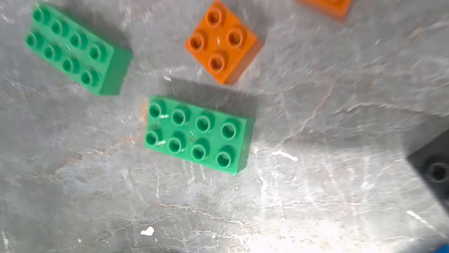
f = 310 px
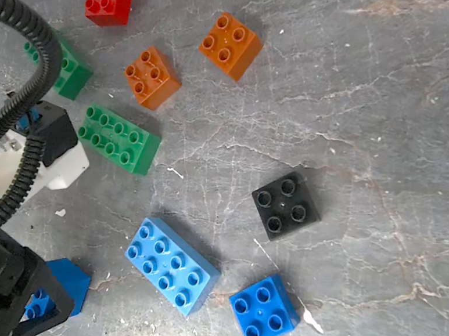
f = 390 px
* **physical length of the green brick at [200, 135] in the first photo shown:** 7cm.
